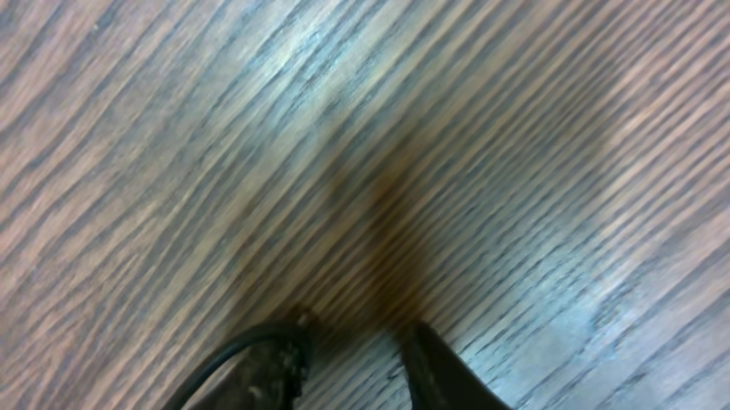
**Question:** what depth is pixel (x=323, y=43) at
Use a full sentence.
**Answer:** From the lens, pixel (x=323, y=43) is about 8.6 cm away.

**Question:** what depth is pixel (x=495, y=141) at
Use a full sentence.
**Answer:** From the lens, pixel (x=495, y=141) is about 8.8 cm away.

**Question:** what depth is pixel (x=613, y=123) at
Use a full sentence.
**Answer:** From the lens, pixel (x=613, y=123) is about 8.5 cm away.

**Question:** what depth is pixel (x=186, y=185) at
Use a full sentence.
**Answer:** From the lens, pixel (x=186, y=185) is about 9.4 cm away.

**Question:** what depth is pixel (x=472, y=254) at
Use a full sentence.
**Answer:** From the lens, pixel (x=472, y=254) is about 9.4 cm away.

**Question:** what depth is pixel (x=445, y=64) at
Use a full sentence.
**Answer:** From the lens, pixel (x=445, y=64) is about 8.5 cm away.

